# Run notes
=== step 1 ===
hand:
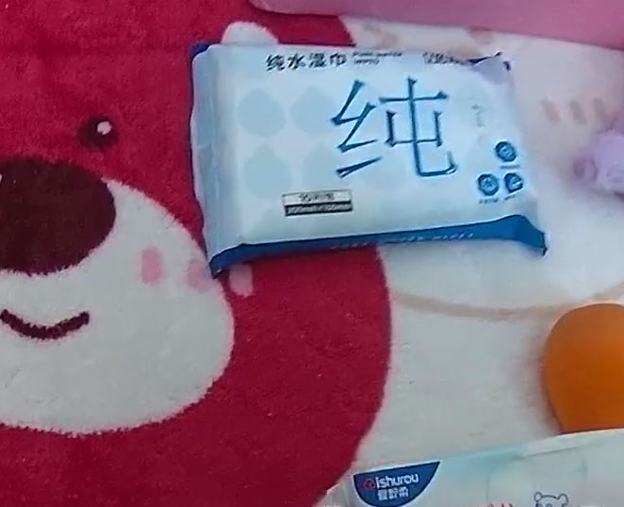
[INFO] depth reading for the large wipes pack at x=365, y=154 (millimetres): 232
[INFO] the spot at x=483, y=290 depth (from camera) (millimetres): 241
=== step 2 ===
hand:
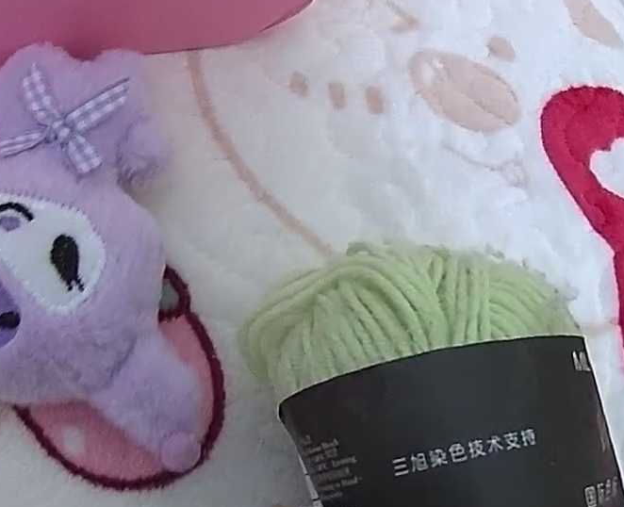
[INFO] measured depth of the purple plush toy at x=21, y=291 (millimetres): 157
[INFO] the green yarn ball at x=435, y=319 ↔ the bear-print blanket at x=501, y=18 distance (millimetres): 198
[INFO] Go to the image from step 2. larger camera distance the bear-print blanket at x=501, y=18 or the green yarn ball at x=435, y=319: bear-print blanket
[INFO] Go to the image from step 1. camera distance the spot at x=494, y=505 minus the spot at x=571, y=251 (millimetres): -114
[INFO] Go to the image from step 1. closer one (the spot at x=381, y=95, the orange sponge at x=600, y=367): orange sponge at x=600, y=367
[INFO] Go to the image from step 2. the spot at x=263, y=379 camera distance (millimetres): 153
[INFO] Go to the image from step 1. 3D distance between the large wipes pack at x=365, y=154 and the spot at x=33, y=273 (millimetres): 113
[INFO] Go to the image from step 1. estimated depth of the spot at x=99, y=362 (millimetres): 200
